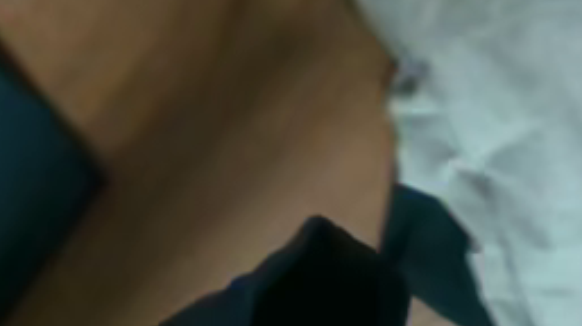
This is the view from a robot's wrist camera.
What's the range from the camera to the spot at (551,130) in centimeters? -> Around 24.8 cm
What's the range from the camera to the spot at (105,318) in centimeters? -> Around 30.7 cm
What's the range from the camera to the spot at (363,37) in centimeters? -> Around 29.0 cm
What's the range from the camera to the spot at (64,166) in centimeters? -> Around 31.1 cm
